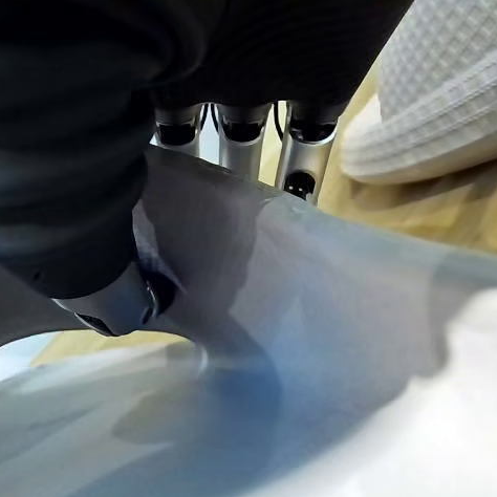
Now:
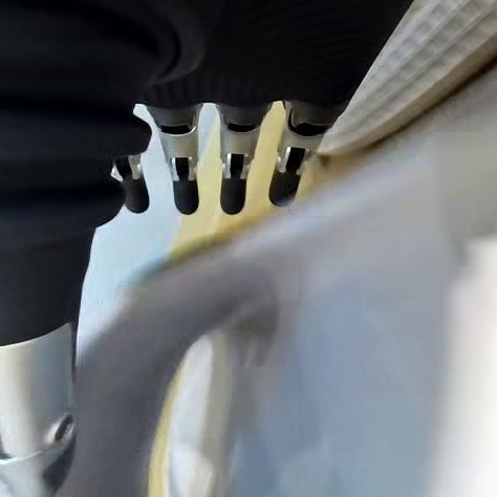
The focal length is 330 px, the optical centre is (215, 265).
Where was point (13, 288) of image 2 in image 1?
on the gripper
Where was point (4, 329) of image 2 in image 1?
on the gripper
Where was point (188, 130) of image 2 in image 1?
on the gripper
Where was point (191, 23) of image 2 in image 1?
on the gripper
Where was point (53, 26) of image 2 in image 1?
on the gripper
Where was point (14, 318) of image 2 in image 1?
on the gripper
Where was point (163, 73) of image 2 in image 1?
on the gripper
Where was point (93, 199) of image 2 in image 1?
on the gripper
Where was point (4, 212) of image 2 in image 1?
on the gripper
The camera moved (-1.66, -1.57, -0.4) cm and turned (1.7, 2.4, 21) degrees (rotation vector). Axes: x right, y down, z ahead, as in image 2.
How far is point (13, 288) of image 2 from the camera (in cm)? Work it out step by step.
Same point in image 1: it moves with the camera, so can't triangulate
Depth ≈ 5.7 cm
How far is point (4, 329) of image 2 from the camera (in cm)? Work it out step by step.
Same point in image 1: it moves with the camera, so can't triangulate
Depth ≈ 6.1 cm
